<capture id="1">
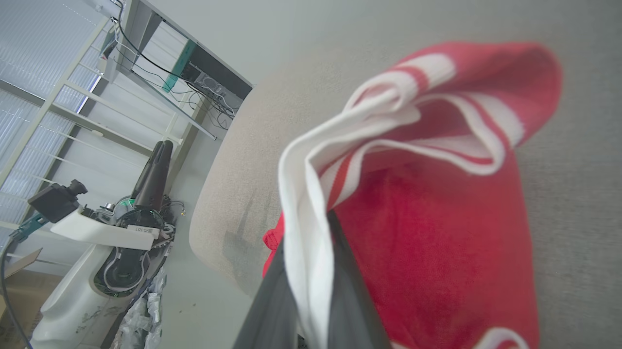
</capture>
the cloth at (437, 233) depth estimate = 165 millimetres
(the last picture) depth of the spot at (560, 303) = 123 millimetres
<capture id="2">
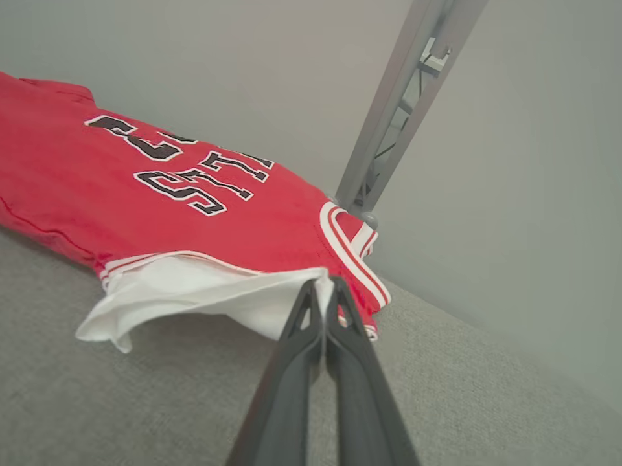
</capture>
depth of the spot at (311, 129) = 494 millimetres
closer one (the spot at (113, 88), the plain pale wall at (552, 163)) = The plain pale wall at (552, 163)
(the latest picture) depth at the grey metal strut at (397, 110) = 437 millimetres
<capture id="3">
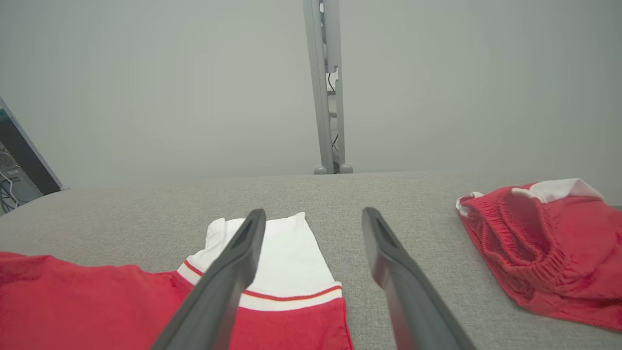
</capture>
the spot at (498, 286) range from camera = 193 millimetres
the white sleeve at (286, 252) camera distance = 240 millimetres
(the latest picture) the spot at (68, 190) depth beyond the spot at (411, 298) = 439 millimetres
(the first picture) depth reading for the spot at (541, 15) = 183 millimetres
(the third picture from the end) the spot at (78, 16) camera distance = 1692 millimetres
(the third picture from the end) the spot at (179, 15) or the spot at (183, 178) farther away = The spot at (183, 178)
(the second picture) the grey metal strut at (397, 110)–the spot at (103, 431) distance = 445 millimetres
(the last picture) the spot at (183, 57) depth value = 579 millimetres
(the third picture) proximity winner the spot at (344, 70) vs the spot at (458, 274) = The spot at (458, 274)
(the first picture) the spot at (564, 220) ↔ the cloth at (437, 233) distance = 67 millimetres
